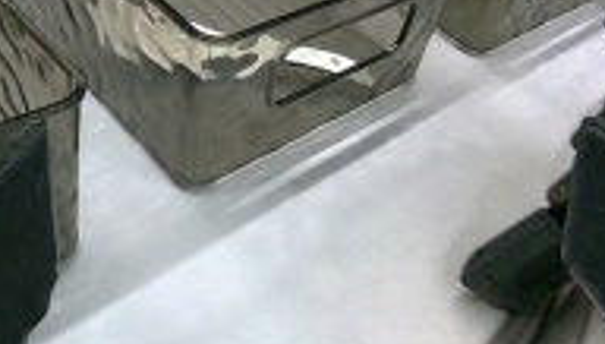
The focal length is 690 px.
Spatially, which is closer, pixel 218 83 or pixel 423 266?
pixel 218 83

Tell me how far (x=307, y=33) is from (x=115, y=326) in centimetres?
12.2

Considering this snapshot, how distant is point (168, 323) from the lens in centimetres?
23.3

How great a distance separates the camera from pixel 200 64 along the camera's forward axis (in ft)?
0.741

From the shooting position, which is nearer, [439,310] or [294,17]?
[294,17]

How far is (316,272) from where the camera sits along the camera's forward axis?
261 mm

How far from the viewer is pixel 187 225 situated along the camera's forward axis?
0.263 metres

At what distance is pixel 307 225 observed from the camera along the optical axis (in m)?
0.275

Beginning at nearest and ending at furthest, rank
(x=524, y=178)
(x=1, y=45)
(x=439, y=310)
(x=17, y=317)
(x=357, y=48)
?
1. (x=17, y=317)
2. (x=1, y=45)
3. (x=439, y=310)
4. (x=357, y=48)
5. (x=524, y=178)

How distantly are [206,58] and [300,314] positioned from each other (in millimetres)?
96

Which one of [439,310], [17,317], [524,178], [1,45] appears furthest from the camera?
[524,178]

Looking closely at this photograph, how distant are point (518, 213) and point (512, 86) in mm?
92

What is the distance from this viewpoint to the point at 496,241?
261mm

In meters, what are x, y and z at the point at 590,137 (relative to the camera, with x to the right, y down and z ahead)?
(0.038, -0.005, 0.093)

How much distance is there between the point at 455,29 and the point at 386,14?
0.110 metres

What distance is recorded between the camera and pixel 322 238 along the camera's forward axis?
10.70 inches

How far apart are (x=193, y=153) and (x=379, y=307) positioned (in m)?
0.089

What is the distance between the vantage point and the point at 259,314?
244 millimetres

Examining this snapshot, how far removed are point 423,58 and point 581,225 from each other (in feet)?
0.929

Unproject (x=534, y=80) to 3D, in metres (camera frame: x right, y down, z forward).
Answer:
(0.125, -0.050, 0.377)

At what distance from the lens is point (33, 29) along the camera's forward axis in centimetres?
20.6

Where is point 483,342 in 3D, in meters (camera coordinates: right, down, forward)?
(0.064, 0.060, 0.255)

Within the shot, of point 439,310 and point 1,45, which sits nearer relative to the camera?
point 1,45
